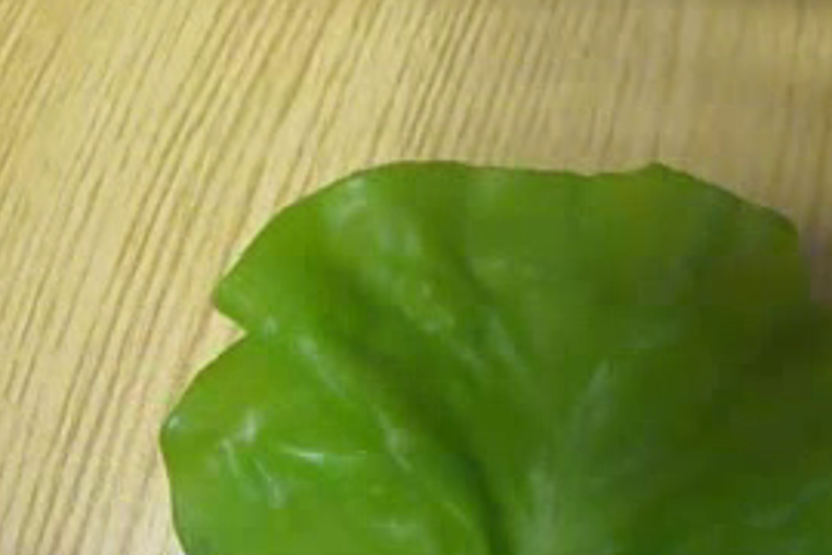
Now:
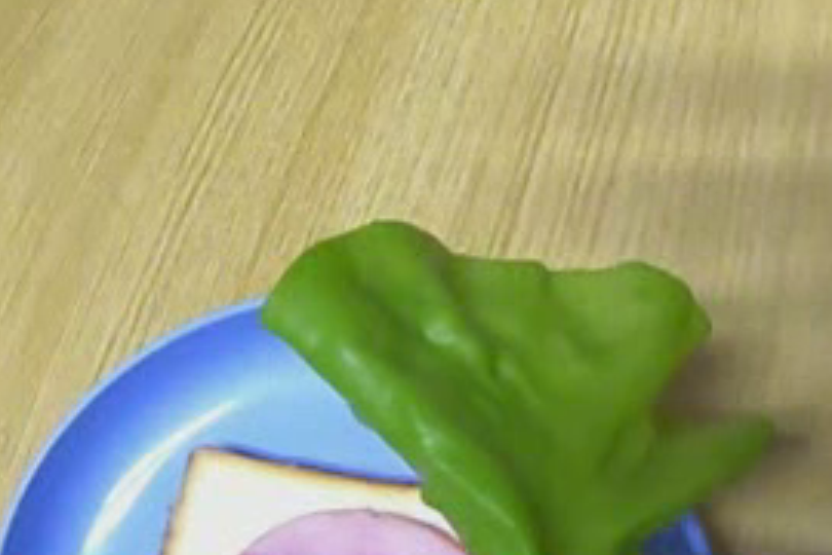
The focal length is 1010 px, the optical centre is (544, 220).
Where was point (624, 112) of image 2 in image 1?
out of view
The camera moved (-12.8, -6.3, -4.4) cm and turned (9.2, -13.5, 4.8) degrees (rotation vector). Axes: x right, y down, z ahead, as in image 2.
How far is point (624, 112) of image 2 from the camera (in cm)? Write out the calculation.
In image 1: out of view, so can't triangulate
Estimated depth: about 32.2 cm
